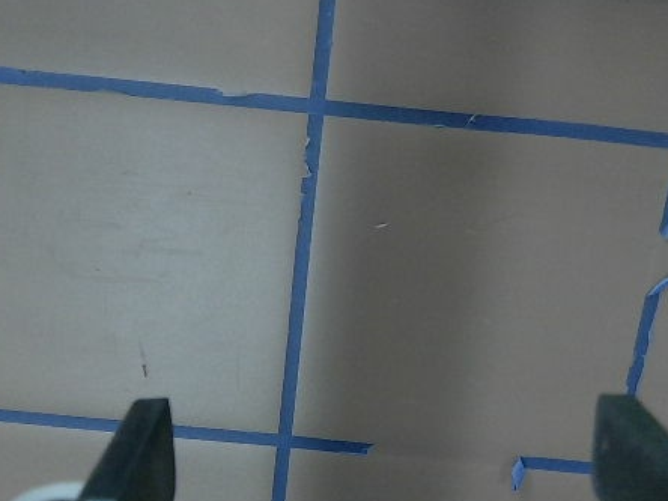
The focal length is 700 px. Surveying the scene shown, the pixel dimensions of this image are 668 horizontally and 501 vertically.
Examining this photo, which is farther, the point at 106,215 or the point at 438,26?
the point at 106,215

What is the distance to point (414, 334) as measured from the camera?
488mm

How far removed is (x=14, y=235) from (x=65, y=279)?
0.044 m

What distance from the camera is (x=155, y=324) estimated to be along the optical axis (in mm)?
487

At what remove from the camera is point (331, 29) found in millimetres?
439

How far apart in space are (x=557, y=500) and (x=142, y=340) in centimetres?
32.2

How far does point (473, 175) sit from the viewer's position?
18.13 inches

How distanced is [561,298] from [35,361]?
0.368 meters

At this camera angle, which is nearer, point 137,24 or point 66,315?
point 137,24

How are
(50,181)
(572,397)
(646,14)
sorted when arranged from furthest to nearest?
(572,397), (50,181), (646,14)

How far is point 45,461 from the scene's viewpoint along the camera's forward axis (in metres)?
0.514

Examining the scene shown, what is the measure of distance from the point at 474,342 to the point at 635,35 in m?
0.224

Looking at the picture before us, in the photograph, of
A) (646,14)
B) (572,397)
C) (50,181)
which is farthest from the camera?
(572,397)

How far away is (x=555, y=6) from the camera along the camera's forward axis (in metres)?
0.435

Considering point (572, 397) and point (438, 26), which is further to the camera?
point (572, 397)

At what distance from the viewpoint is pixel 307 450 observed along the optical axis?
509 millimetres

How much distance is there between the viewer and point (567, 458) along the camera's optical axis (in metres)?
0.509

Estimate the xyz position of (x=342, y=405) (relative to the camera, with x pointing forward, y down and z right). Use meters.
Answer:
(0.501, 0.110, 0.006)

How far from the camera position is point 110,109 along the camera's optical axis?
1.482ft

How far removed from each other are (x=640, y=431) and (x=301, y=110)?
14.01 inches

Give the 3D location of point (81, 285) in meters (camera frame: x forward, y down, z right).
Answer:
(0.481, 0.024, -0.172)

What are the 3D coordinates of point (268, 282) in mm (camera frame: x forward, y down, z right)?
(479, 21, -45)

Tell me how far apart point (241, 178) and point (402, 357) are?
0.166 metres
